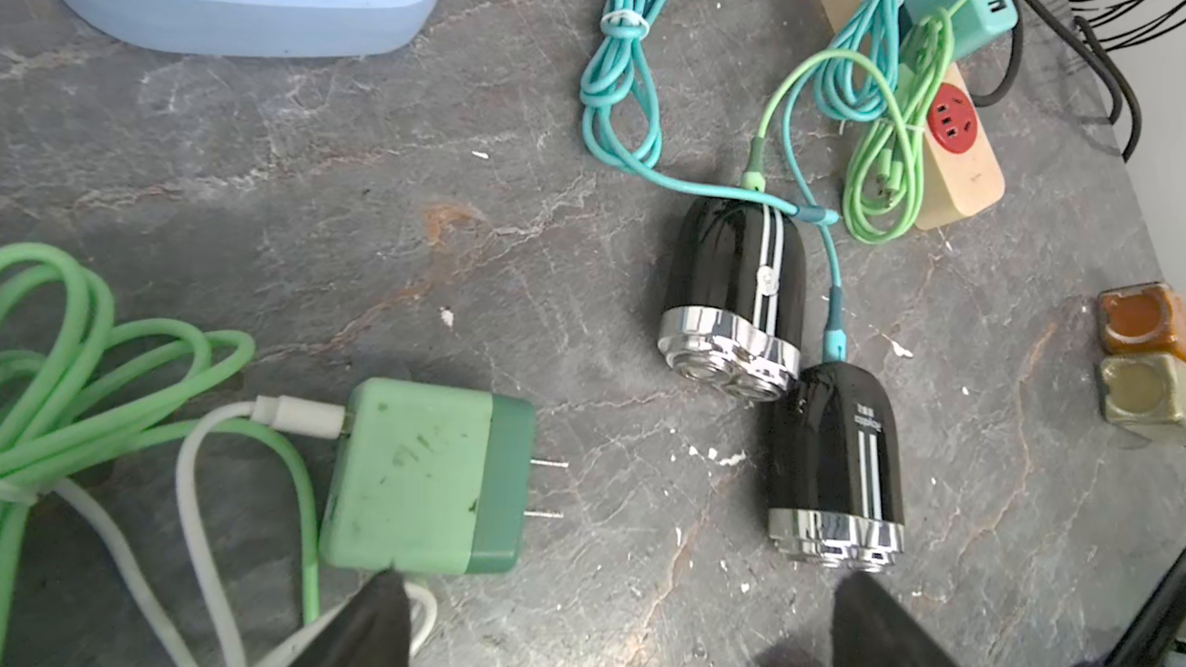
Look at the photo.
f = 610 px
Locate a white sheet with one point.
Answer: White sheet not visible
Point to a teal plug.
Answer: x=979, y=7
